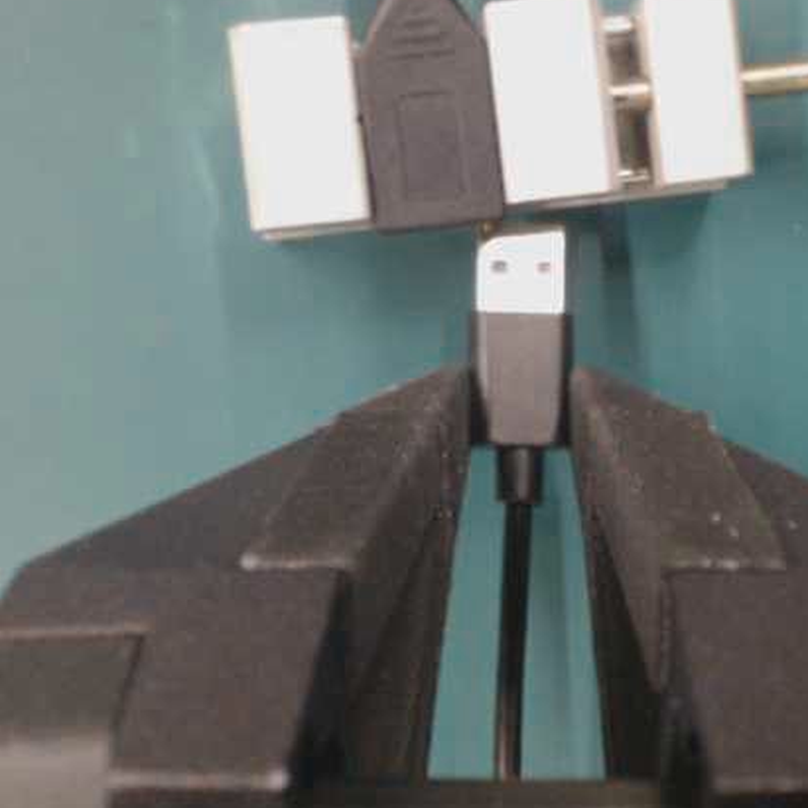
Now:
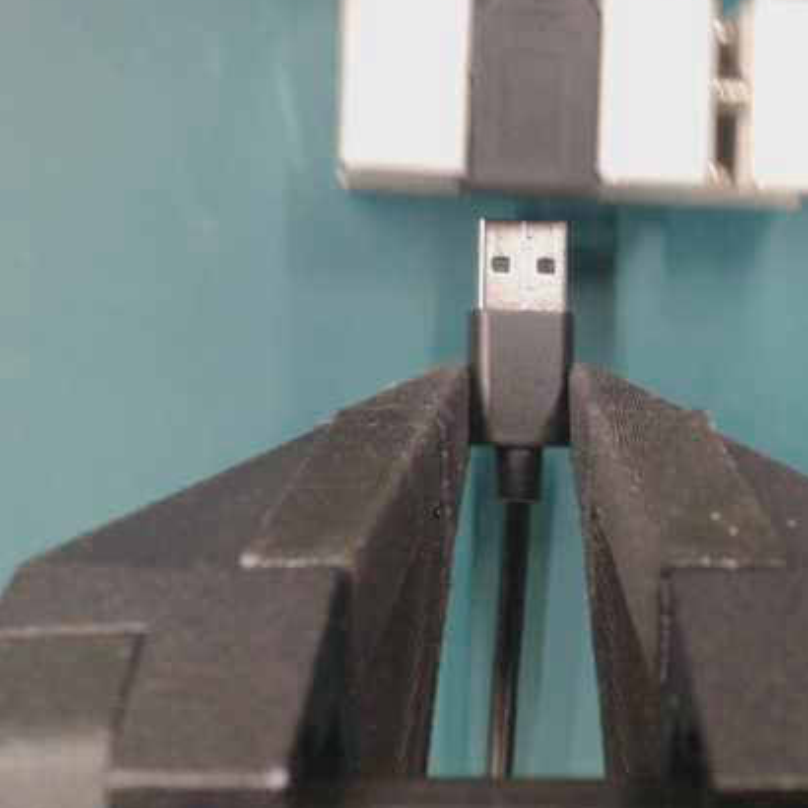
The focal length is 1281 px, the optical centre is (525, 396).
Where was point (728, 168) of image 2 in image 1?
[647, 167]
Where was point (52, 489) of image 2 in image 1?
hidden
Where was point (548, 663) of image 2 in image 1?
[538, 676]
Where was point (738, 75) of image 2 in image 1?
[639, 75]
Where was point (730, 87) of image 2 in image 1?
[629, 91]
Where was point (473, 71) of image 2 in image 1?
[365, 120]
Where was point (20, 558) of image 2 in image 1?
hidden
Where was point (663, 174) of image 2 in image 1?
[569, 191]
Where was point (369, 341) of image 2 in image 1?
[317, 390]
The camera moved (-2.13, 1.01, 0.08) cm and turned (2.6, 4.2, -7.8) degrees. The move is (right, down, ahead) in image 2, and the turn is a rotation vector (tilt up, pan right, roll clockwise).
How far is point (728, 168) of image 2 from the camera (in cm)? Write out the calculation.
Same point in image 1: (647, 167)
Lens distortion: small
With the camera's turn undone = (647, 167) rotated by (-2.6, -4.2, 7.8) degrees = (578, 239)
Shift in x = 578 - 728 = -150 px
Pixels from centre = 578 - 525 = 53 px
Depth = (focal length * move right - pixels from centre * move ahead) / shift = (1281 * (-2.13) - 53 * 0.08) / (-150) = (-2728.53 - 4.24) / (-150) = -2732.77 / (-150) = 18.2 cm
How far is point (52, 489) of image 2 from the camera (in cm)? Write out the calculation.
Same point in image 1: hidden, so can't triangulate
Depth by eye: about 17.1 cm
